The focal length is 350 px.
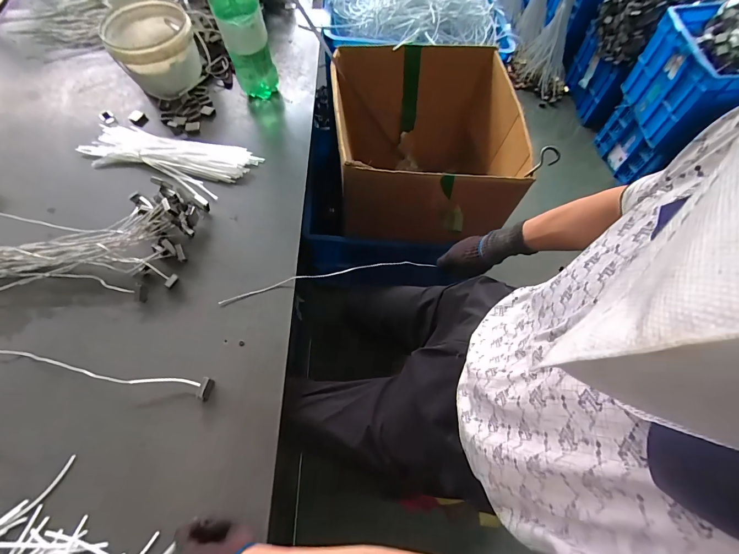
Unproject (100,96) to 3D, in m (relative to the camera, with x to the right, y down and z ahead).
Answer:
(-0.776, -0.522, 1.005)

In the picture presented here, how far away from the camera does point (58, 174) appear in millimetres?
934

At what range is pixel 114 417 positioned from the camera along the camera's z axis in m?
0.59

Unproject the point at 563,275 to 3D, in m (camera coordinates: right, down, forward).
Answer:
(0.202, -0.002, 0.363)

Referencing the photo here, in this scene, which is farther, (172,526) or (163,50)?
(163,50)

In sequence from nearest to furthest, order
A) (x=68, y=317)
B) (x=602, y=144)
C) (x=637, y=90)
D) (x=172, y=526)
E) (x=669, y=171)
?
(x=669, y=171), (x=172, y=526), (x=68, y=317), (x=637, y=90), (x=602, y=144)

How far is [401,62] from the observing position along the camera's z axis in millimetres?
1069

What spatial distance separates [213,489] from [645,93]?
2.21 m

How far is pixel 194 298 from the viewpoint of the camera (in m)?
0.69

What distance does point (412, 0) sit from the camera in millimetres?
1177

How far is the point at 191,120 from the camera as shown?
0.92m

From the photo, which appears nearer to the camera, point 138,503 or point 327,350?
point 138,503

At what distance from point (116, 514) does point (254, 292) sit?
40.6 centimetres

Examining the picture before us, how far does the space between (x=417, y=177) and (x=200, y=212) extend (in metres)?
0.50

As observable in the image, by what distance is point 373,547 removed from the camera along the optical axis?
40.7 cm

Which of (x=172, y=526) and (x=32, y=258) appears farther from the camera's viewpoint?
(x=32, y=258)

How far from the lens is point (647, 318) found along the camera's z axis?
2.96 inches

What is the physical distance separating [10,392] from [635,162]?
2.38 metres

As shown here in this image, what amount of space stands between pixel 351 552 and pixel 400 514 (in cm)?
42.7

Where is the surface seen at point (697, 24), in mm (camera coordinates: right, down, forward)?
(1403, -1078, 1488)

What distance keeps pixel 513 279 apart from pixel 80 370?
0.91 meters

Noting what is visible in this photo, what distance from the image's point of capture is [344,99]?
1109mm

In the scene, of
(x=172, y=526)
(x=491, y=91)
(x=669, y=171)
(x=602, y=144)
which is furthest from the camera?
(x=602, y=144)
